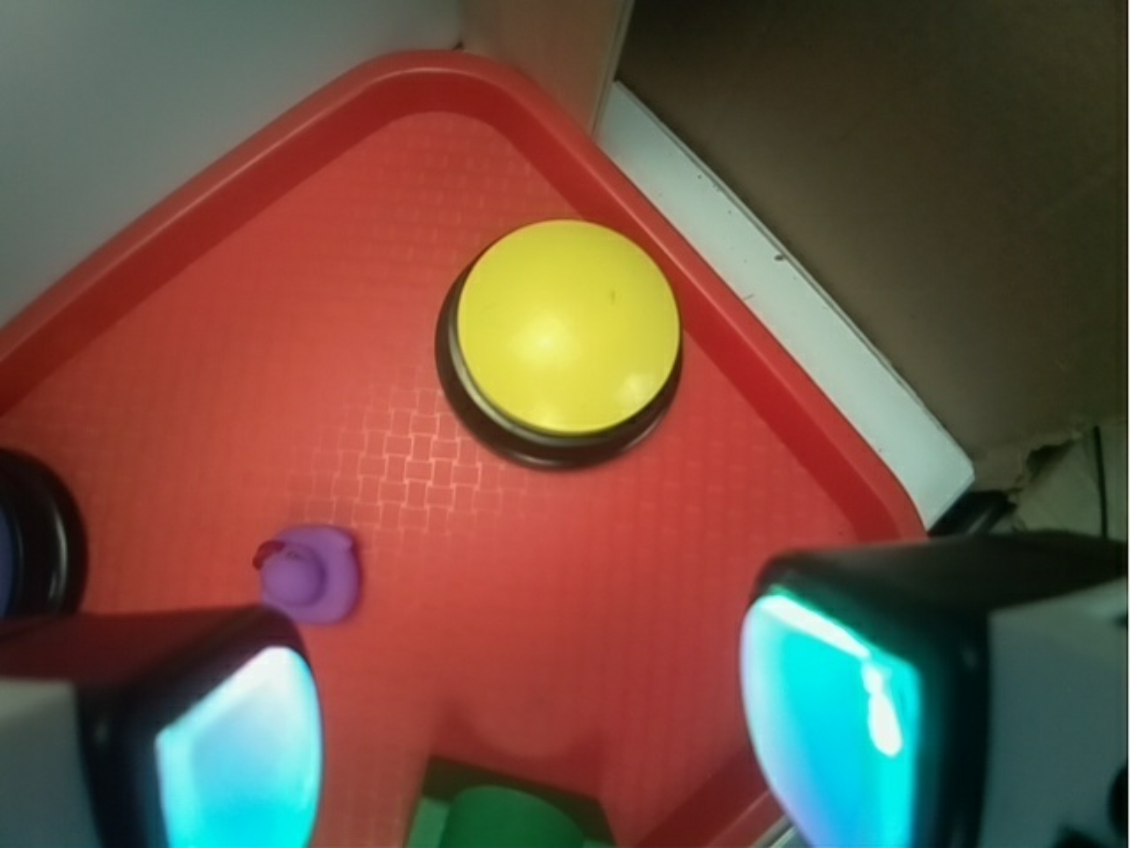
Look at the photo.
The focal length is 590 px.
The range from the camera to the yellow button is 17.6 cm.
The camera is separated from the red tray by 20.5 cm.
A grasp on the yellow button requires a jaw opening of about 6.9 cm.
